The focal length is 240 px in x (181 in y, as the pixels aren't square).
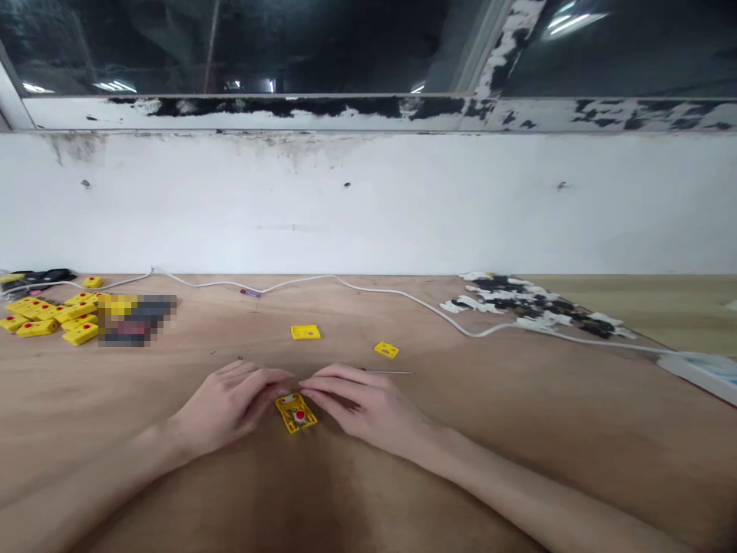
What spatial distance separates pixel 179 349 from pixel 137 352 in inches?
2.87

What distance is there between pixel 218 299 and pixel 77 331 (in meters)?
0.268

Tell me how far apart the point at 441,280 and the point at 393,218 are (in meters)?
0.273

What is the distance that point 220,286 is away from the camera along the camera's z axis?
51.9 centimetres

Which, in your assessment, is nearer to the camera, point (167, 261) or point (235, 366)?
point (235, 366)

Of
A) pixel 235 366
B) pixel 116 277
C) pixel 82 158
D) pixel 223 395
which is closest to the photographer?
pixel 223 395

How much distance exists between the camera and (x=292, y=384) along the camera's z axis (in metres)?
0.274

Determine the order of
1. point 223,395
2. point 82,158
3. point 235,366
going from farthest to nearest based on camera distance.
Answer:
1. point 82,158
2. point 235,366
3. point 223,395

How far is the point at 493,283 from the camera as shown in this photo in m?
0.807

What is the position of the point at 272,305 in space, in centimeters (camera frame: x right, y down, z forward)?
(-19.6, 8.4, 49.3)

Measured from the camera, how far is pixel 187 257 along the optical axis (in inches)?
20.14

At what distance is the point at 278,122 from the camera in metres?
0.459

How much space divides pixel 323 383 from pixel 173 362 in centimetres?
25.7

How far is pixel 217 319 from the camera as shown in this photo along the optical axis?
410 millimetres

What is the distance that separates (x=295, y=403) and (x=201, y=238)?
49.7 centimetres

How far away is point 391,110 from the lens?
53.0 centimetres

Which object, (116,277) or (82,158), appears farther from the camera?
(116,277)

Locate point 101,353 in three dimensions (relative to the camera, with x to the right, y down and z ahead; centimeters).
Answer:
(-42.7, 17.7, 27.5)

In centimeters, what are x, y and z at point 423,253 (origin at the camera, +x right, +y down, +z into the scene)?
(13.1, -8.1, 76.3)

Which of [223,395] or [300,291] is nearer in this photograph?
[223,395]

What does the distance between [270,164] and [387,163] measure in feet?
0.790

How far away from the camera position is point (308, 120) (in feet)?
1.573

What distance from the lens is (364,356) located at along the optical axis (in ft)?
1.400
